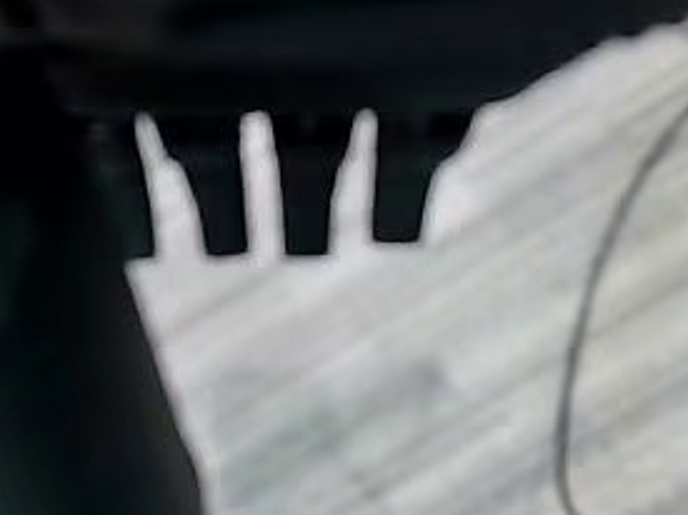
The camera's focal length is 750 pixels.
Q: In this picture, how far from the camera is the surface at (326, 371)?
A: 62.9 cm
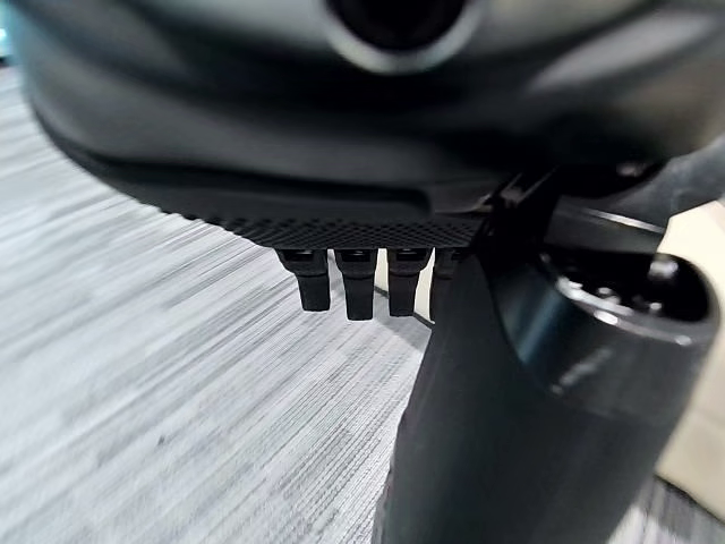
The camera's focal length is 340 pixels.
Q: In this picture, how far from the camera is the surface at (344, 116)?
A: 5.0 cm
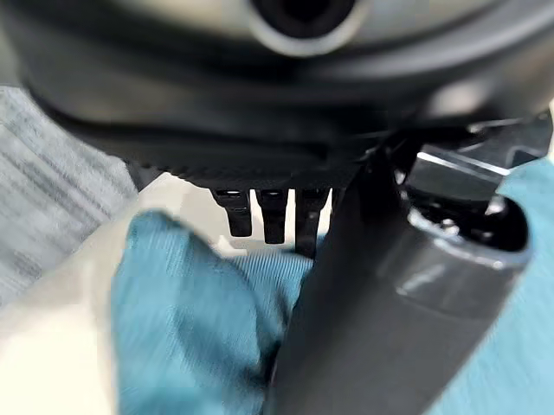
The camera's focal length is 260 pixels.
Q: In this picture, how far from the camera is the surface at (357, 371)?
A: 6.6 cm
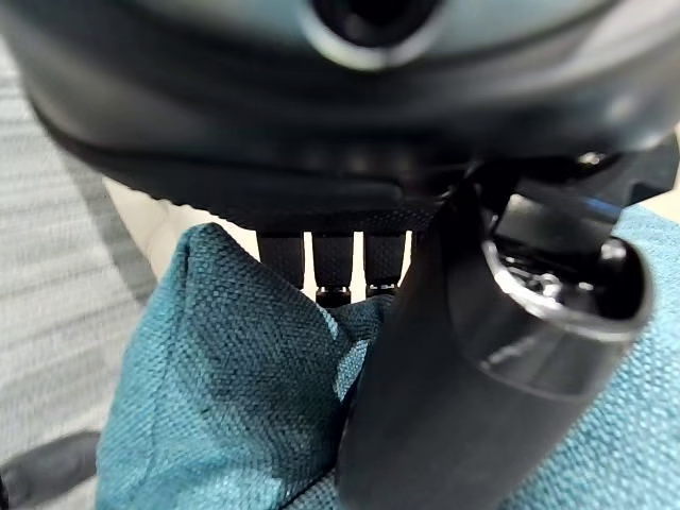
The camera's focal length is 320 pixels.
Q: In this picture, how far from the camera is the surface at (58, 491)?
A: 45.9 cm
